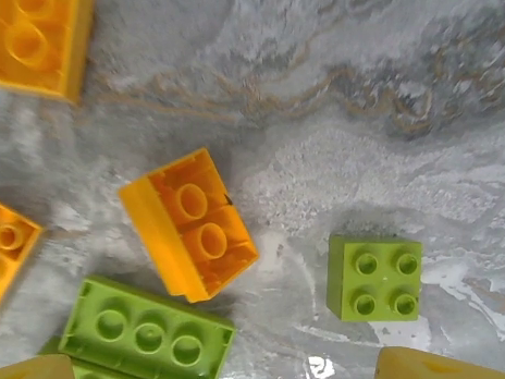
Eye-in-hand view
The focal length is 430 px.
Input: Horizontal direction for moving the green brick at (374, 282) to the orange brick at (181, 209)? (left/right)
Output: left
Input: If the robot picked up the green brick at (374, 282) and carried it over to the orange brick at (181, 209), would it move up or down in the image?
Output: up
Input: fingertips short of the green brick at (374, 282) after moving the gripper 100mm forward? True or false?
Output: false
